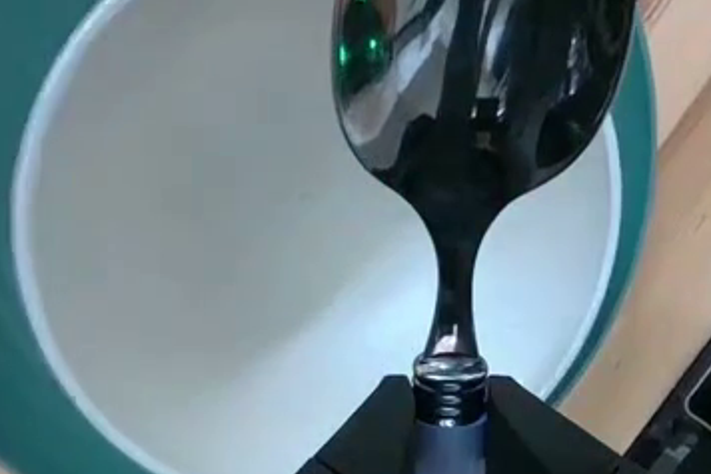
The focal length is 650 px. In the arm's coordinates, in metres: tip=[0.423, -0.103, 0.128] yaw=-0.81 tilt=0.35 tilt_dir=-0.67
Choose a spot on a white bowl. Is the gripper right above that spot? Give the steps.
White bowl: at (224, 261)
Where the gripper would land: (304, 248)
Gap right in the picture ≈ -0.028 m
Gap up in the picture ≈ -0.003 m
Picture right, in the arm's axes = (cos(yaw), sin(yaw)) = (cos(-0.81), sin(-0.81)) = (0.689, -0.724)
Picture up, in the arm's axes = (-sin(yaw), cos(yaw)) = (0.724, 0.689)
Move = gap right × picture right + gap up × picture up = -0.028 × (0.689, -0.724) + (-0.003) × (0.724, 0.689) = (-0.021, 0.018) m
Goal = tip + move = (0.423, -0.103) + (-0.021, 0.018) = (0.402, -0.085) m
Distance to move = √((-0.021)² + 0.018²) = 0.028 m
Lined up (within 0.02 m)? 0.028 ≥ 0.02, so no
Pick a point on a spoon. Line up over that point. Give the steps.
Spoon: at (482, 15)
Where the gripper would land: (304, 248)
Gap right in the picture ≈ 0.003 m
Gap up in the picture ≈ 0.062 m
Picture right, in the arm's axes = (cos(yaw), sin(yaw)) = (cos(-0.81), sin(-0.81)) = (0.689, -0.724)
Picture up, in the arm's axes = (-sin(yaw), cos(yaw)) = (0.724, 0.689)
Move = gap right × picture right + gap up × picture up = 0.003 × (0.689, -0.724) + 0.062 × (0.724, 0.689) = (0.047, 0.041) m
Goal = tip + move = (0.423, -0.103) + (0.047, 0.041) = (0.470, -0.062) m
Distance to move = √(0.047² + 0.041²) = 0.062 m
Lined up to begin with (within 0.02 m)? 0.062 ≥ 0.02, so no
